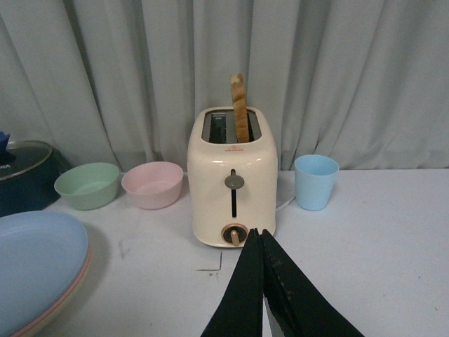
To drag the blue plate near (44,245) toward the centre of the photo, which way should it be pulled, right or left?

Right.

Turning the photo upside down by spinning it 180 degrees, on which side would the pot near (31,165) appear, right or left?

Right.

